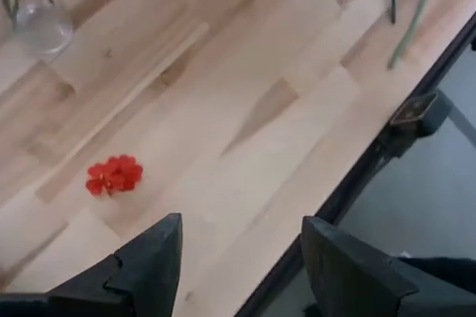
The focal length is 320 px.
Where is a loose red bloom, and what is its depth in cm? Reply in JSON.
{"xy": [113, 175], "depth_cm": 30.8}
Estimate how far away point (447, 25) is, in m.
0.425
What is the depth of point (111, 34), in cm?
32.6
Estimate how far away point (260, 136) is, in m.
0.354
